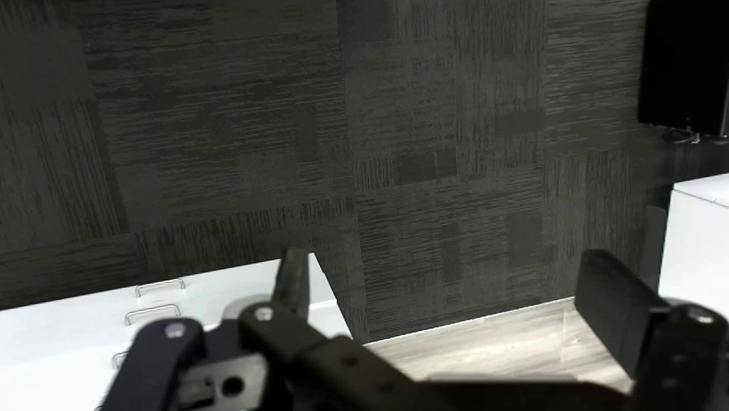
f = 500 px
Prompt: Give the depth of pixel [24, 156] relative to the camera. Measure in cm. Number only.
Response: 122.9

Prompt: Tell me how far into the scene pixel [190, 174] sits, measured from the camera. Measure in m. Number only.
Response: 1.348

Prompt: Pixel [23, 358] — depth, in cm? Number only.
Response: 99.5

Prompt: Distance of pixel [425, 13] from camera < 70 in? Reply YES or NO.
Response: YES

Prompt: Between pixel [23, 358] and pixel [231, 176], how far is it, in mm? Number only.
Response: 638

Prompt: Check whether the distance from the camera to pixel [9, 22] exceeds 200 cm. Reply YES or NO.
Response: NO

